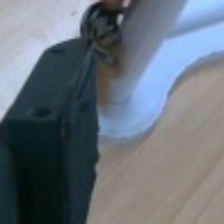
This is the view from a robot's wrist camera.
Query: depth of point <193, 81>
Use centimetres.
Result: Approx. 29.7 centimetres.
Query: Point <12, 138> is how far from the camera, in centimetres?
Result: Approx. 8.1 centimetres.
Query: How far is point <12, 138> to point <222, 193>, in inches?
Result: Approx. 8.6 inches.
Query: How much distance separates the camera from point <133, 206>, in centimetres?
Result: Approx. 27.0 centimetres.
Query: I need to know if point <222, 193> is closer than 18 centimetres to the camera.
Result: No.
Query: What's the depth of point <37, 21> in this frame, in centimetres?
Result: Approx. 29.1 centimetres.
